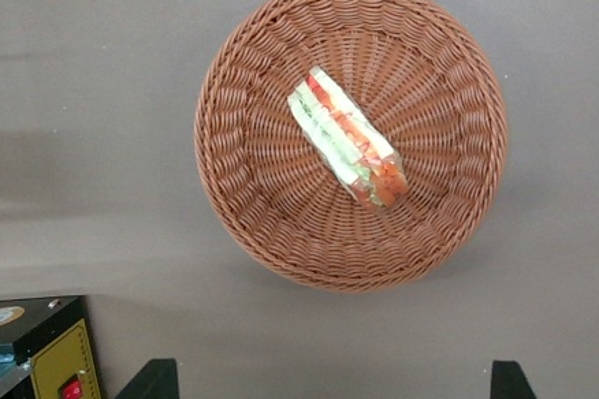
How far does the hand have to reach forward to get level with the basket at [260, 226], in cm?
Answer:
37.0 centimeters
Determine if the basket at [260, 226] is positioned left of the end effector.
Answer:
yes
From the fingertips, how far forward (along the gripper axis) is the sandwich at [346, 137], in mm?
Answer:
294 millimeters
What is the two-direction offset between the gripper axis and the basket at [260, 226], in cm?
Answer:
left: 10.4 centimeters; down: 3.7 centimeters
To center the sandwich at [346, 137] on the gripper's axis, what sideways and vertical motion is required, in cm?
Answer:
left: 1.3 centimeters; up: 5.6 centimeters
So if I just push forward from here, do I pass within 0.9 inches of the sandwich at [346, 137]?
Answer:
no
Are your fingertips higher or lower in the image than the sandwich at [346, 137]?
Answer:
lower
